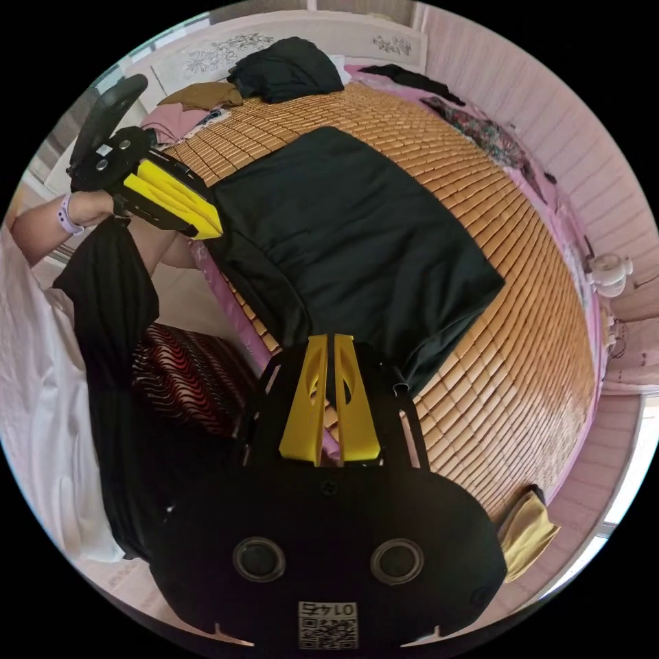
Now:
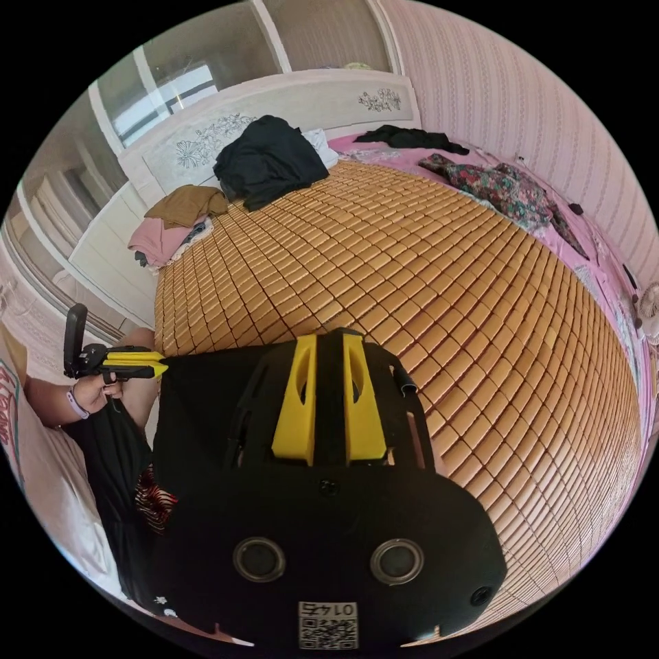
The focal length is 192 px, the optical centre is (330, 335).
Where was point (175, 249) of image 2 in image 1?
[190, 128]
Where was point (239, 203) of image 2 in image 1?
[255, 99]
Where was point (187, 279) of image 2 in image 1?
[212, 144]
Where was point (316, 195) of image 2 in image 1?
[333, 100]
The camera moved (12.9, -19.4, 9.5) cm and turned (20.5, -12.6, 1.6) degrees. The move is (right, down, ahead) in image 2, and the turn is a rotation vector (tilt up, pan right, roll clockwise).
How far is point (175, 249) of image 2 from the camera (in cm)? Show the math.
Match in image 1: (190, 128)
Lens distortion: too large to triangulate
Depth ≈ 44.2 cm
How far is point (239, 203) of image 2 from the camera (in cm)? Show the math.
Match in image 1: (255, 99)
Lens distortion: too large to triangulate
Depth ≈ 53.7 cm
